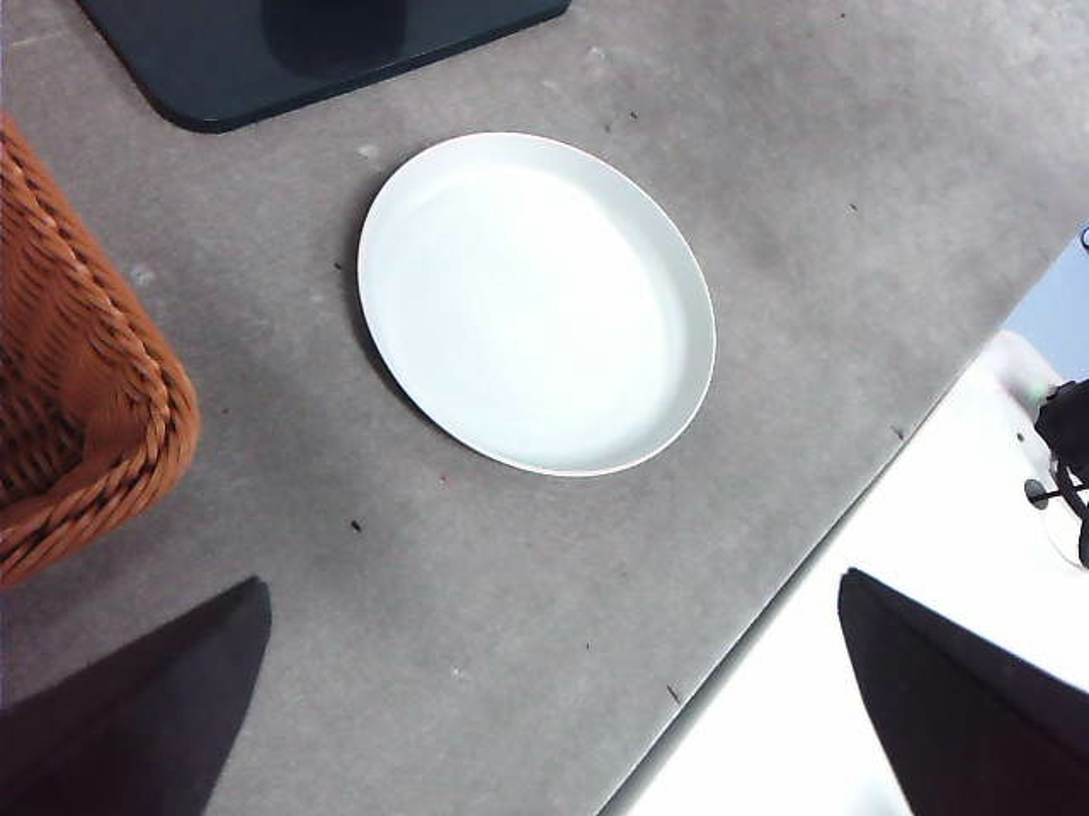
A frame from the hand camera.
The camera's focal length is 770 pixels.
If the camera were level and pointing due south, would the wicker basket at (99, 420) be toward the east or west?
east
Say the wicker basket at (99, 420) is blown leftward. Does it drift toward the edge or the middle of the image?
the edge
